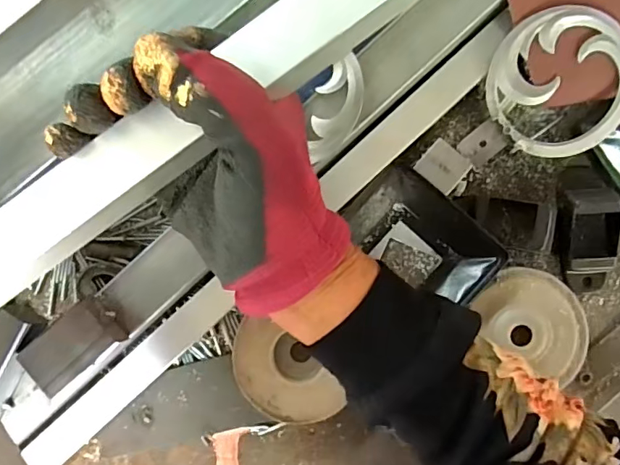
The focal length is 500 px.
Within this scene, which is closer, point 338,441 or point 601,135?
point 601,135

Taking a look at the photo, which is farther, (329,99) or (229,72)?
(329,99)

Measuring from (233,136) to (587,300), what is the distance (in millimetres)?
314

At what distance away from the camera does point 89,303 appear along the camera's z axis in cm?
36.0

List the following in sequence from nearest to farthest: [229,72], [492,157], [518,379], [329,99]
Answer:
[229,72] < [518,379] < [329,99] < [492,157]

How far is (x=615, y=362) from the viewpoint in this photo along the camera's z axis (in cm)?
36.7

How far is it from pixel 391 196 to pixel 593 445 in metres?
0.21

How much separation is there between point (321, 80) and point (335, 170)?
6.3 cm

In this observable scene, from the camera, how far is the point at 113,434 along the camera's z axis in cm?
40.5

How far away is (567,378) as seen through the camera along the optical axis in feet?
1.18

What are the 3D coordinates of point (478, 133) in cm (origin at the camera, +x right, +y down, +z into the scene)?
(12.7, -7.5, 37.5)

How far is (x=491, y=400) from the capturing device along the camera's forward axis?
0.784 feet

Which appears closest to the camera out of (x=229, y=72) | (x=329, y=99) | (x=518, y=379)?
(x=229, y=72)

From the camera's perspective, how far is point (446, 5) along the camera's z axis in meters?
0.34

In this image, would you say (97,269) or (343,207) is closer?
(343,207)

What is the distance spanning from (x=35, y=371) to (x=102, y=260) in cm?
10.1

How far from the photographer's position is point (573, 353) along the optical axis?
358mm

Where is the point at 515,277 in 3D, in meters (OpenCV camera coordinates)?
(0.150, 0.033, 0.362)

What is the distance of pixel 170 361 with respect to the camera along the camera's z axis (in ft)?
1.32

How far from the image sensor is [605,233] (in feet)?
1.20

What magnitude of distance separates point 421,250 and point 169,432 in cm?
24.4

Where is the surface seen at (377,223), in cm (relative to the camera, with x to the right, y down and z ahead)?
(5.3, -0.7, 38.6)

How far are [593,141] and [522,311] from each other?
133 millimetres
